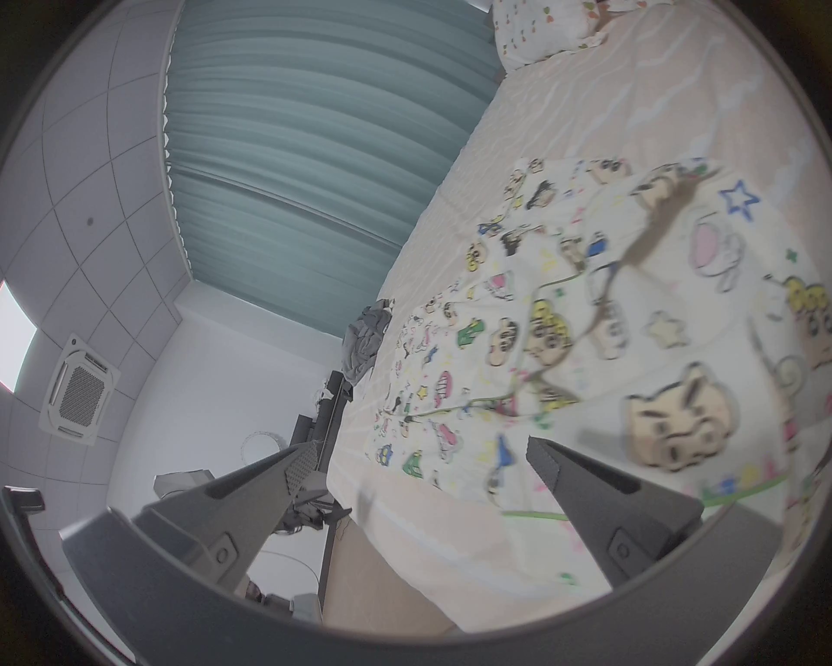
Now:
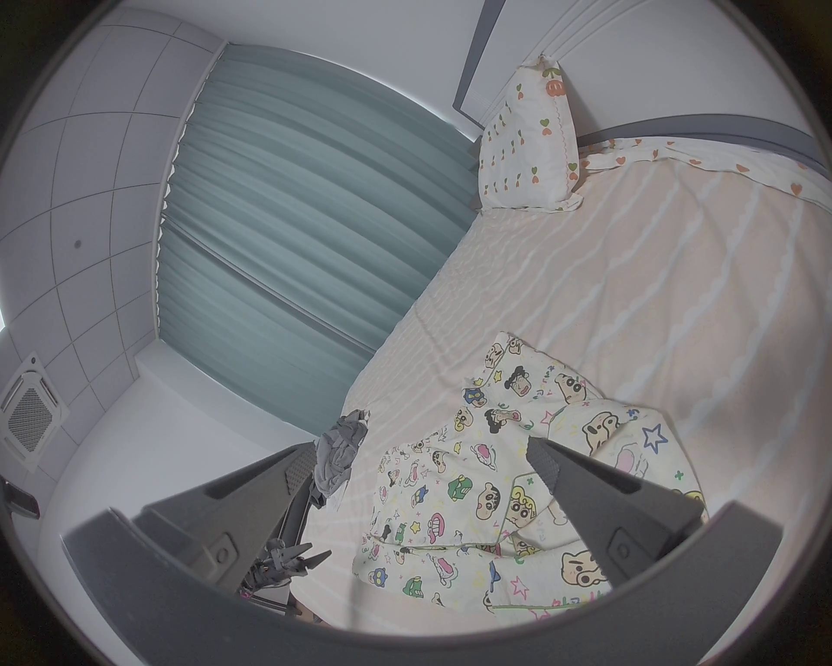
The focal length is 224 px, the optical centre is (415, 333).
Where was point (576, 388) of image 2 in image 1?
[615, 167]
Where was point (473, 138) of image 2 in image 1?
[487, 8]
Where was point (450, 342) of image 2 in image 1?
[470, 199]
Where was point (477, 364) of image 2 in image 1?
[497, 204]
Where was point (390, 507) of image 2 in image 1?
[402, 378]
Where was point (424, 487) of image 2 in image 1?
[434, 346]
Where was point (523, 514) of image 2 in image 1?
[550, 343]
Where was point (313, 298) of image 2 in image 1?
[333, 200]
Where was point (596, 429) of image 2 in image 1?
[650, 184]
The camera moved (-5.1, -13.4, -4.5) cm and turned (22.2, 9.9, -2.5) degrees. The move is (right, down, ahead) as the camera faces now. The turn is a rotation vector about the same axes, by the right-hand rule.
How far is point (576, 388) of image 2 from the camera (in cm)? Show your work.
In image 1: (615, 167)
Lens distortion: too large to triangulate
Estimated depth ≈ 22.9 cm
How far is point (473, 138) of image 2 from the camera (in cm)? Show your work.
In image 1: (487, 8)
Lens distortion: too large to triangulate
Estimated depth ≈ 104.5 cm
